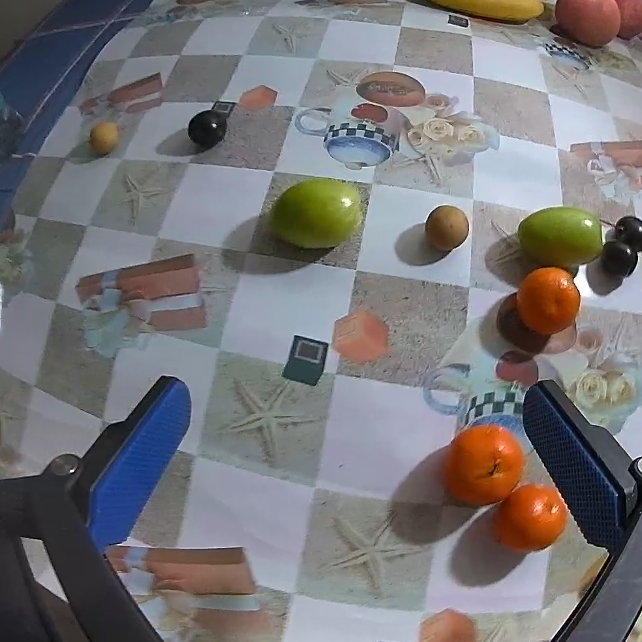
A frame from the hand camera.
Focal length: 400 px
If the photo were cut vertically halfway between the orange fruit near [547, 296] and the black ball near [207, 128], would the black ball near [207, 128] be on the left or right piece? left
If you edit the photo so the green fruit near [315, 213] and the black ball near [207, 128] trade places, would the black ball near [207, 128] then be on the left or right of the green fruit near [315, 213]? right
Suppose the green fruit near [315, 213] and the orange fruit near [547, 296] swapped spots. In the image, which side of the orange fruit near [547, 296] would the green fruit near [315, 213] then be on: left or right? right
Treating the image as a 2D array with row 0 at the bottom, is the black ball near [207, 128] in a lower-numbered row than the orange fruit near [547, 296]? no
